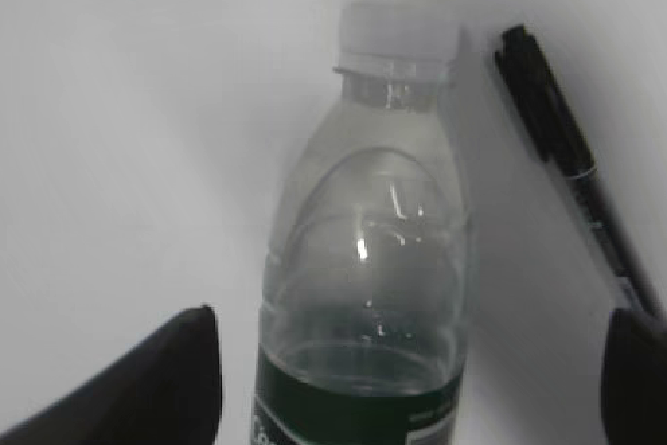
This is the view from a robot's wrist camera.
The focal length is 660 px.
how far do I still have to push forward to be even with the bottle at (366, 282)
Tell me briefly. Still 1.9 inches.
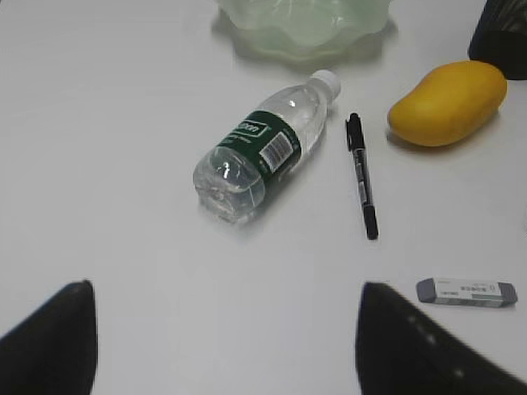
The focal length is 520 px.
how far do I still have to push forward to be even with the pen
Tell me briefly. Still 12.5 inches.
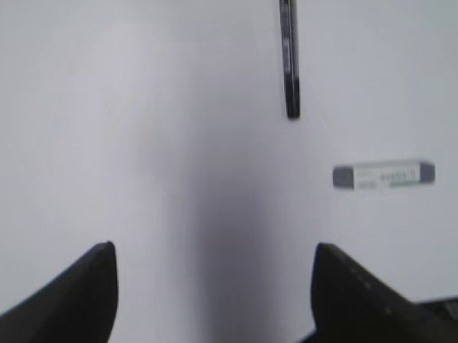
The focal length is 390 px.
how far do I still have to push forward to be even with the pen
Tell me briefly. Still 6.1 inches.
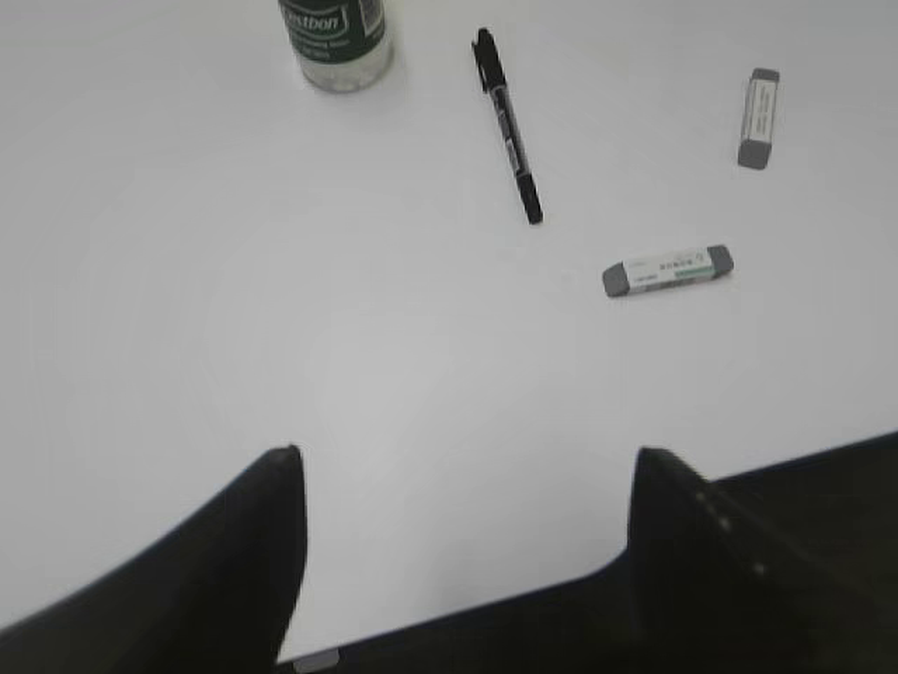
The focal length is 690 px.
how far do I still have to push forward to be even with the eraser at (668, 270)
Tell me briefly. Still 9.5 inches.
